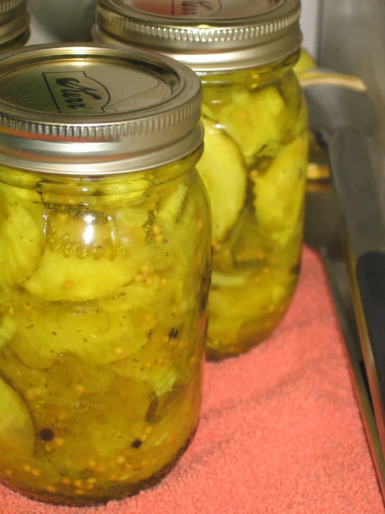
(1) Need to know how much deeper point (233, 405) is than point (97, 179). Use m. Answer in a sentence.
Solution: The camera's distance to point (233, 405) is greater than its distance to point (97, 179) by 0.100 meters.
(2) What's the camera depth reading for the sliced pickle @ (80, 334)? Use m. Answer in a sentence.
Solution: From the viewpoint of this photo, the sliced pickle @ (80, 334) is 0.319 meters away.
(3) is point (98, 258) behind point (240, 70) depth-wise
(Y/N)
Solution: N
